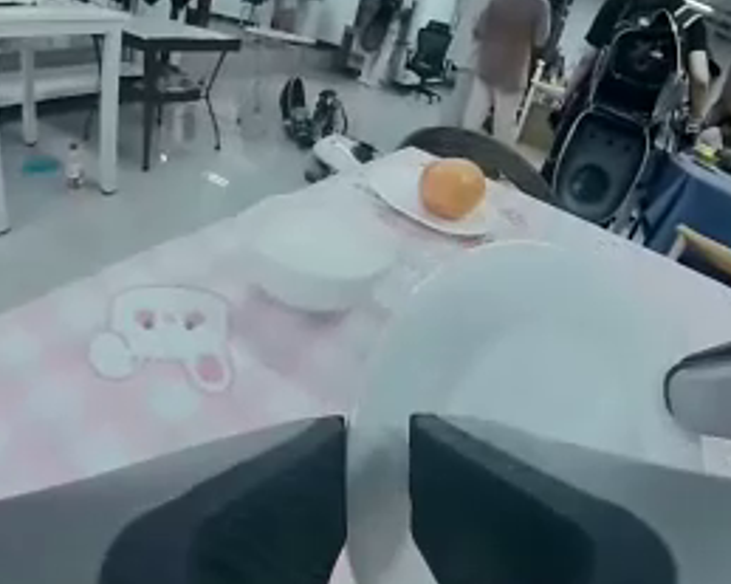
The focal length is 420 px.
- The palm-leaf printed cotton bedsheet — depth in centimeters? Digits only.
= palm-leaf printed cotton bedsheet not found
- Given 10 cm, is the dish seen at (311, 255) nearer the camera than that? Write 1 for yes and 0 for no.
= 0
- Kindly provide the distance between the spot at (117, 218) and the spot at (636, 55). (Unit: centimeters) Digits only.
= 216.4
- Locate an orange and estimate the distance from the camera (centimeters).
= (450, 187), 42.0 cm
- Please tell me whether the spot at (1, 181) or the spot at (63, 196) is farther from the camera.
= spot at (63, 196)
